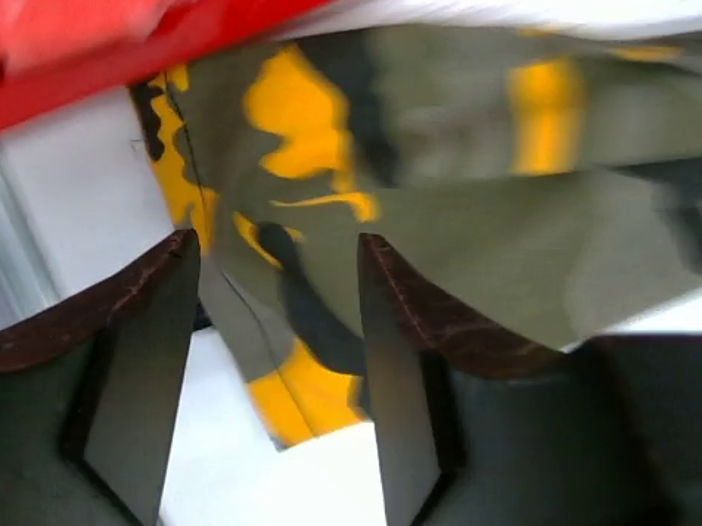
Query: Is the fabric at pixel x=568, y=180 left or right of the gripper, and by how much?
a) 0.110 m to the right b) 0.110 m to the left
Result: a
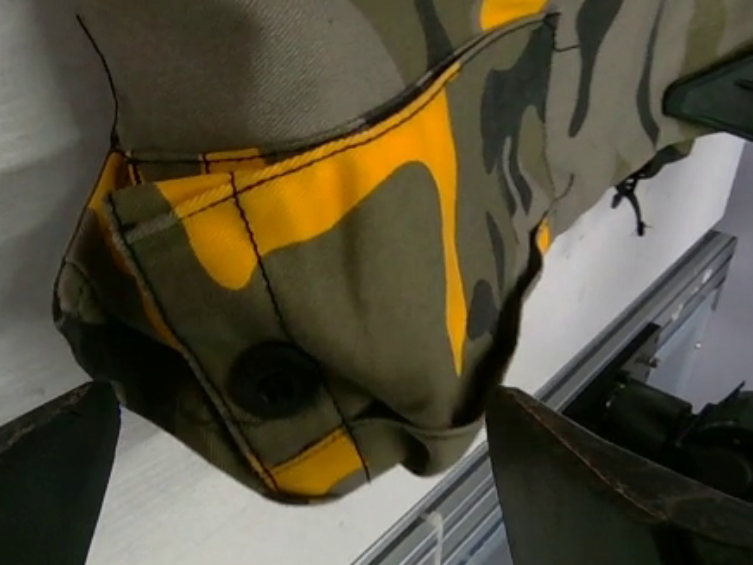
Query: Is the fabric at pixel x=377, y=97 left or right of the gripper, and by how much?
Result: 0.016 m to the right
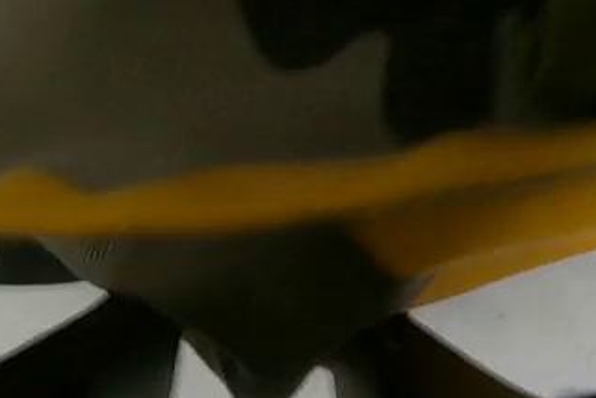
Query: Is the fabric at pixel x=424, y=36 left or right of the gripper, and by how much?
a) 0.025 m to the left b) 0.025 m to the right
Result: b
